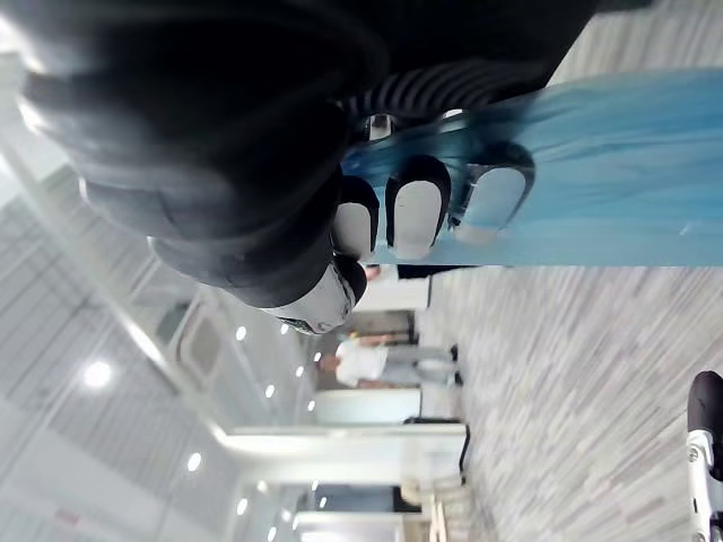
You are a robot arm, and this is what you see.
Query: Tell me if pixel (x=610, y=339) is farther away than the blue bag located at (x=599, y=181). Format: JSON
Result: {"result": true}
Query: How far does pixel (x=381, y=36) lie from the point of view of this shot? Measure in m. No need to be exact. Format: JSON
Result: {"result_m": 0.05}
